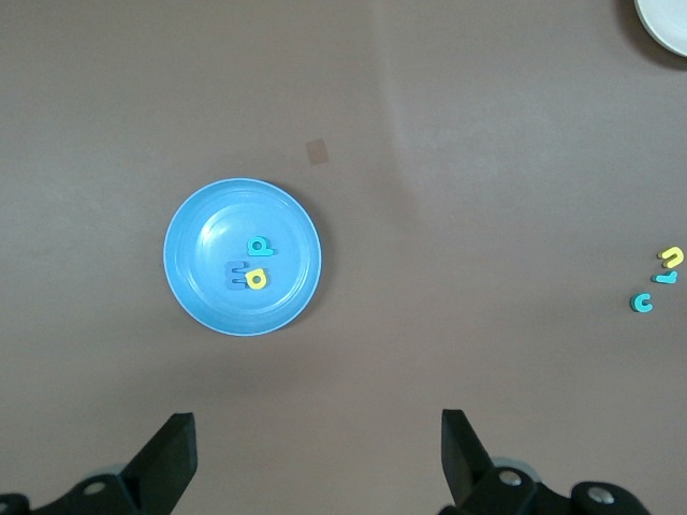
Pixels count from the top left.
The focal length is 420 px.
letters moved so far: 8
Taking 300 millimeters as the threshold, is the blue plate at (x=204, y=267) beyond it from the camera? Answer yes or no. yes
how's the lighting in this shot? soft and a bit dim
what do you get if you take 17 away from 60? 60 minus 17 is 43.
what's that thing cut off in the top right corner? it's the edge of a round white dish, maybe a plate or bowl.
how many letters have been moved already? 8 letters
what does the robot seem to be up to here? probably sorting or moving small letters
